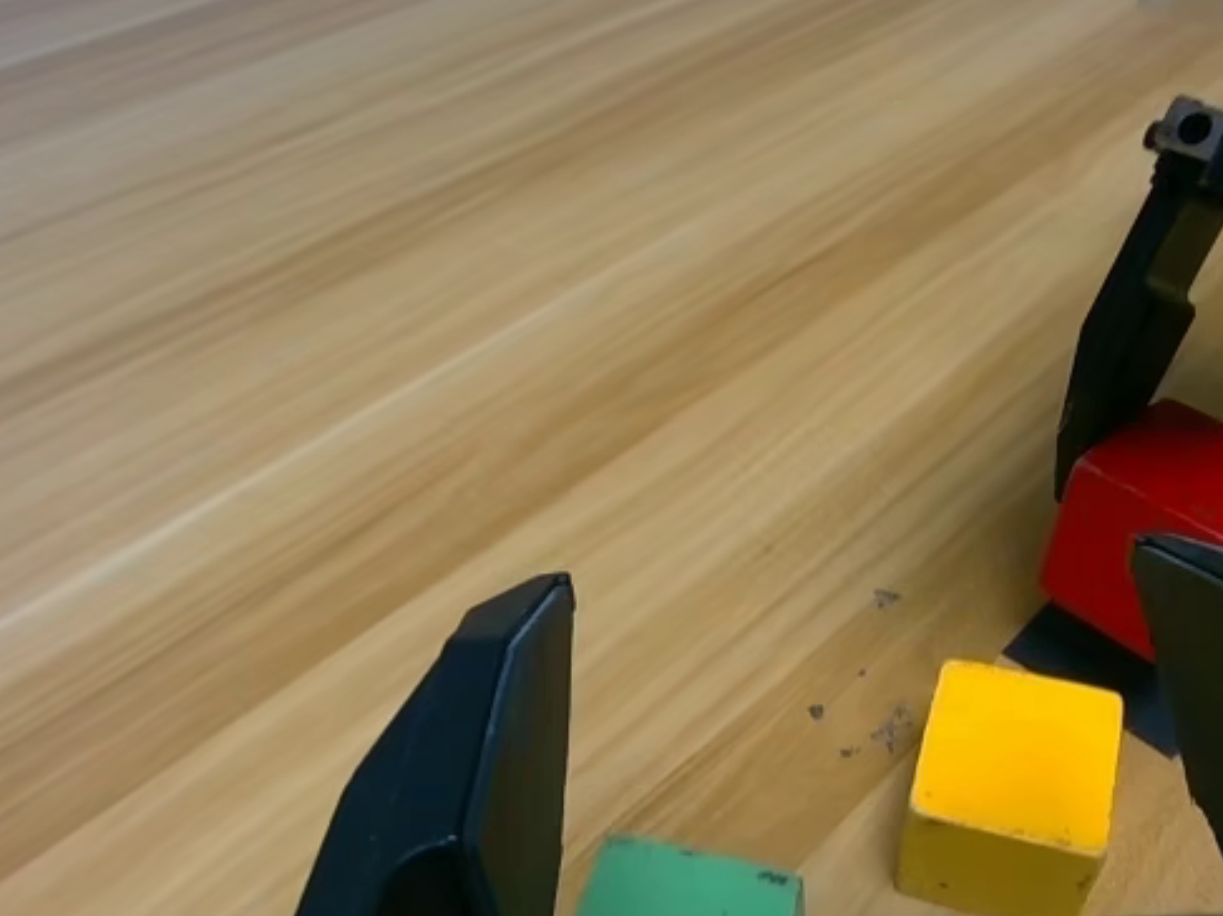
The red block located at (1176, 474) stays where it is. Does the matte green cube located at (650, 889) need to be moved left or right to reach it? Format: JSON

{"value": "right"}

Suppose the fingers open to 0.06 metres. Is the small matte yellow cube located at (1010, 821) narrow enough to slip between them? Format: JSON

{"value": true}

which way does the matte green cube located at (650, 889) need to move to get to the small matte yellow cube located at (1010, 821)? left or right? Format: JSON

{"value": "right"}

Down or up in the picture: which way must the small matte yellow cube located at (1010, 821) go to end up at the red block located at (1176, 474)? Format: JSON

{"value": "up"}

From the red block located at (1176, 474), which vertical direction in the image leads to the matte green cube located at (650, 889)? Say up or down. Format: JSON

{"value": "down"}

